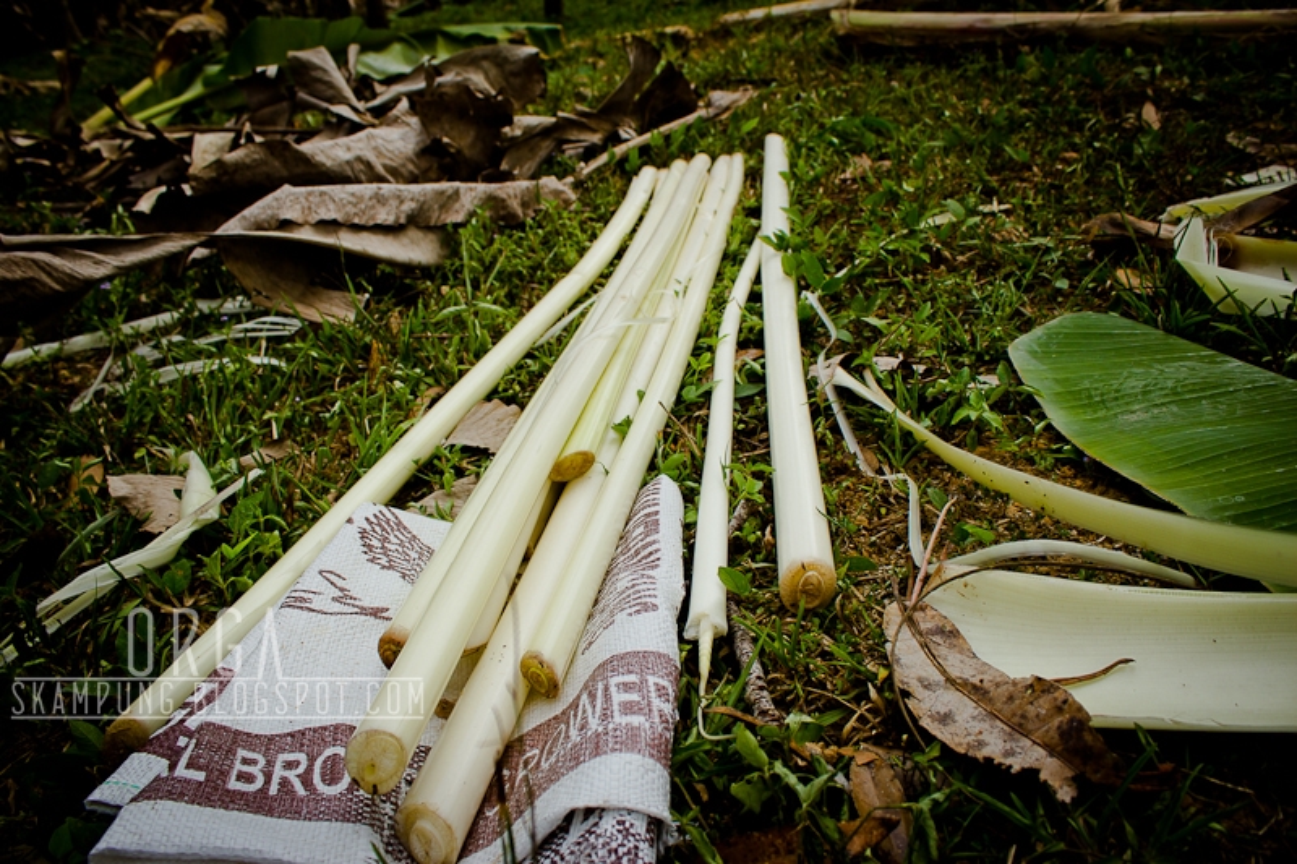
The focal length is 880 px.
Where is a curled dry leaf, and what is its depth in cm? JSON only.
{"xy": [359, 229], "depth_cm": 165.0}
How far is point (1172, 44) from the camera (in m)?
2.349
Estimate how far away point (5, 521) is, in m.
1.238
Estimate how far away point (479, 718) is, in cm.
82.1
